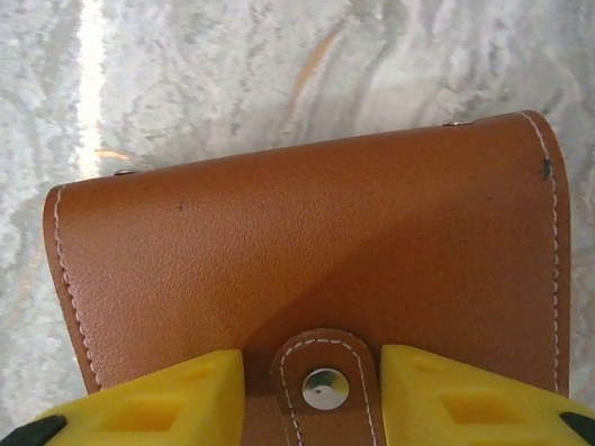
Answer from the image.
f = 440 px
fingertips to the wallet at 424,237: 3.7 cm
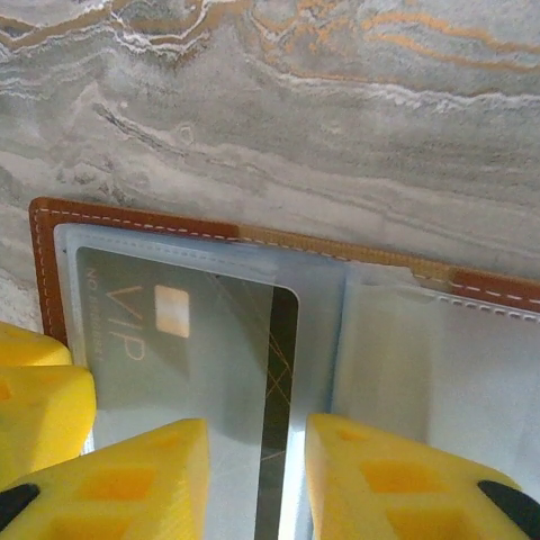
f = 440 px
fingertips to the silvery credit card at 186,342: 2.7 cm
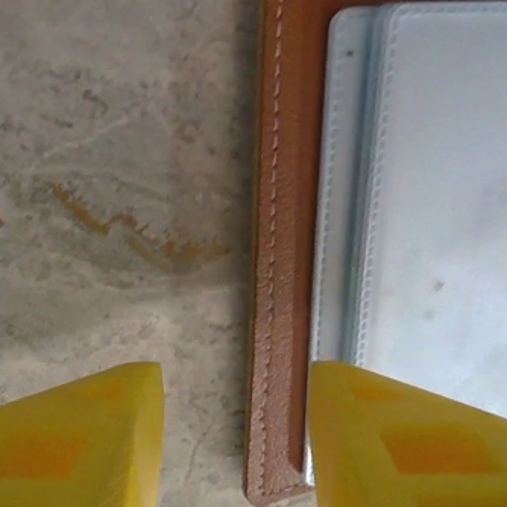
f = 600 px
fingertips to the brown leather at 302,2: 6.2 cm
